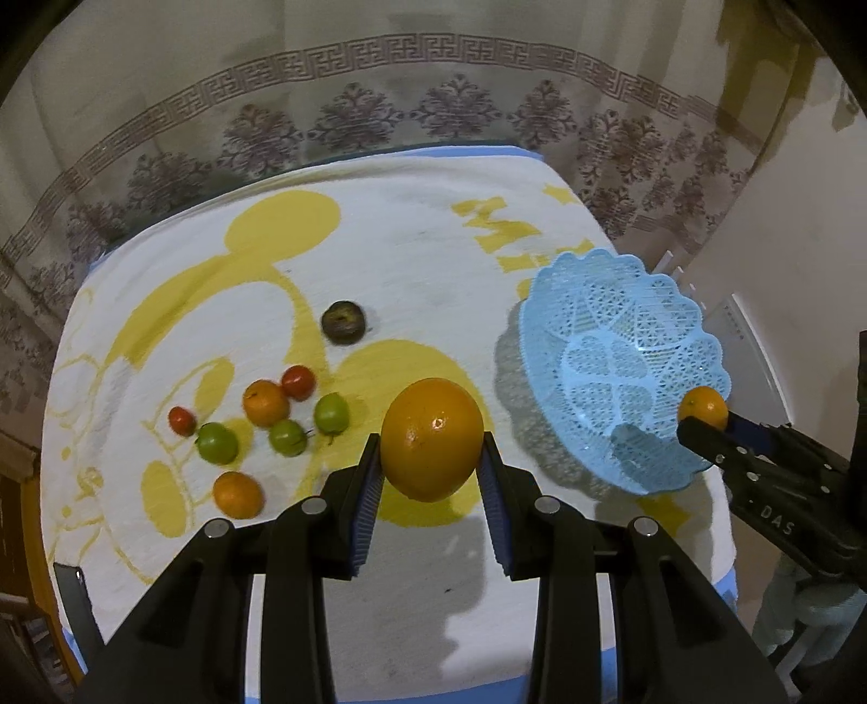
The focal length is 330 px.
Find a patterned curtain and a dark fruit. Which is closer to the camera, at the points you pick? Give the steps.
Patterned curtain: at (380, 109), depth ≈ 38.5 cm
Dark fruit: at (343, 323), depth ≈ 27.0 cm
Compare the depths: 27.0 < 38.5
Closer to the camera: dark fruit
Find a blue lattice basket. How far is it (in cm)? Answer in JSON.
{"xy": [607, 304], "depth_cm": 28.7}
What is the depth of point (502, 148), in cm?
44.1
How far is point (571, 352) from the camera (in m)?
0.276
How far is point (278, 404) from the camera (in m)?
0.233
